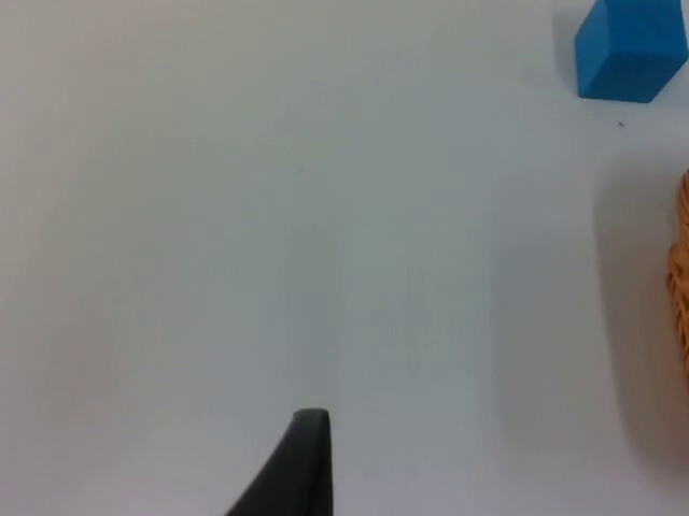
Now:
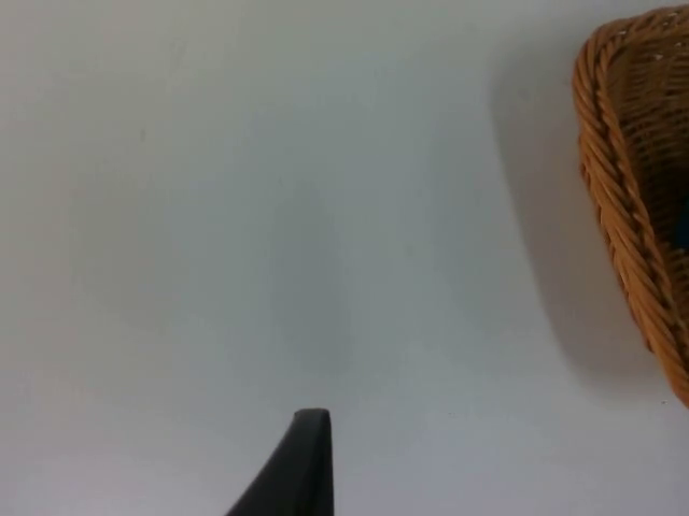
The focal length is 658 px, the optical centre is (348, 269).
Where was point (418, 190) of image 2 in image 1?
[520, 262]
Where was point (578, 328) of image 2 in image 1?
[645, 417]
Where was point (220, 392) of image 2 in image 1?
[312, 389]
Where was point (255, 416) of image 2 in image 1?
[338, 418]
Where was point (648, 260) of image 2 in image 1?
out of view
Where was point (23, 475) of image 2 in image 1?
[125, 416]
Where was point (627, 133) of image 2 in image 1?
out of view
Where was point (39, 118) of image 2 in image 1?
[220, 132]
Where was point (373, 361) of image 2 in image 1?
[452, 398]
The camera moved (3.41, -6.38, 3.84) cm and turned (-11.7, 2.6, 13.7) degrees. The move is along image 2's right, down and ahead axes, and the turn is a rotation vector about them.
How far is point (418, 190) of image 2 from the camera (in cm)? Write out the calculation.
In image 1: (520, 262)
Lens distortion: small
Corrected for the turn = (520, 262) rotated by (11.7, -2.6, -13.7) degrees = (470, 89)
Shift in y = 89 - 190 = -101 px
Pixels from centre = 89 - 269 = -180 px
Depth = (focal length * move down - pixels from centre * move ahead) / shift = (658 * (-6.38) - (-180) * 3.84) / (-101) = (-4198.04 - (-691.2)) / (-101) = -3506.84 / (-101) = 34.7 cm
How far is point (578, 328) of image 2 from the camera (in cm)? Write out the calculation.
In image 1: (645, 417)
Lens distortion: small
Corrected for the turn = (645, 417) rotated by (11.7, -2.6, -13.7) degrees = (616, 212)
Shift in y = 212 - 328 = -116 px
Pixels from centre = 212 - 269 = -57 px
Depth = (focal length * move down - pixels from centre * move ahead) / shift = (658 * (-6.38) - (-57) * 3.84) / (-116) = (-4198.04 - (-218.88)) / (-116) = -3979.16 / (-116) = 34.3 cm
